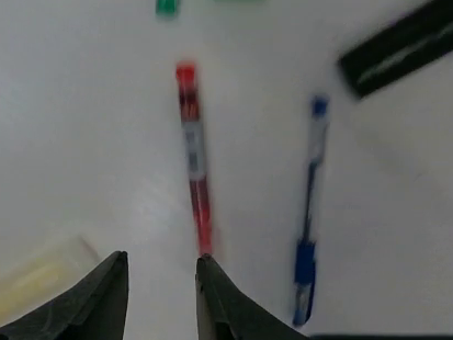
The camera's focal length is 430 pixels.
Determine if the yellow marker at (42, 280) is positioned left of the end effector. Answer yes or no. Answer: Yes.
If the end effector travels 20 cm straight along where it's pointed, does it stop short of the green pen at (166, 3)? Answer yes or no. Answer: No.
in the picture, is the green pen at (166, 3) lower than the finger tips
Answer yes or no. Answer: No.
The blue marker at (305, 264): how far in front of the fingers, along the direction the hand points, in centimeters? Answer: 6.0
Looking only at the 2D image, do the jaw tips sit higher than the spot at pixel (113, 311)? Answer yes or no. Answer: Yes.
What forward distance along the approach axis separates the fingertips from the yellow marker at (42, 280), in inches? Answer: 2.0
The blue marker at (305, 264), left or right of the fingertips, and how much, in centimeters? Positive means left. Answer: -8.3
